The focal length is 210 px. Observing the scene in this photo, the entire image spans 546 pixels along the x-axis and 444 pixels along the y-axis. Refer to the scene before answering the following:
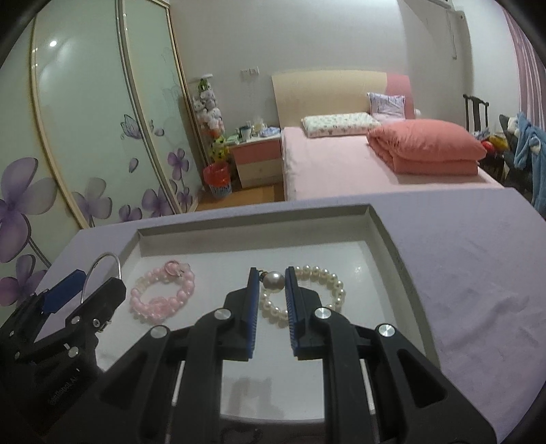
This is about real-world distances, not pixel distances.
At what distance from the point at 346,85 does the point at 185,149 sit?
5.442 feet

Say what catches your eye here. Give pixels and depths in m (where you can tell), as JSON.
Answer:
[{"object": "large pearl bead", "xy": [272, 281], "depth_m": 0.119}, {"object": "white pearl bracelet", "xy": [339, 285]}]

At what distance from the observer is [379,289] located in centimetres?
17.3

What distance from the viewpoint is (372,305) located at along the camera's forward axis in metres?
0.161

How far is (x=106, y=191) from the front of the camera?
86.7 centimetres

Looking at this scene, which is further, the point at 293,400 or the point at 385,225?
the point at 385,225

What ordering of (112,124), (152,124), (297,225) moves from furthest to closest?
(152,124) → (112,124) → (297,225)

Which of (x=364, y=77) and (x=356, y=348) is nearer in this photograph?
(x=356, y=348)

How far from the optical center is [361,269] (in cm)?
19.6

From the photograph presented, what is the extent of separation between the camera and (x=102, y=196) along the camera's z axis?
0.838 m

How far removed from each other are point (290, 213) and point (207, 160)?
83.71 inches

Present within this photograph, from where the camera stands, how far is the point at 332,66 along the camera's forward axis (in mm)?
1558

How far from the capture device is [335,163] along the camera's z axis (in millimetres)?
1131

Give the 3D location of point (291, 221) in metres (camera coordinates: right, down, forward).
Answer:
(0.023, -0.002, 0.246)

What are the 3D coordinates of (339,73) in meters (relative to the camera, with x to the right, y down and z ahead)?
(0.644, -1.427, 1.549)

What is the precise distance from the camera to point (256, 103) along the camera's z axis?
1.833 meters

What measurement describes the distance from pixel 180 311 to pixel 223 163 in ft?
6.302

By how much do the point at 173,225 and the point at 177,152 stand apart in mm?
1649
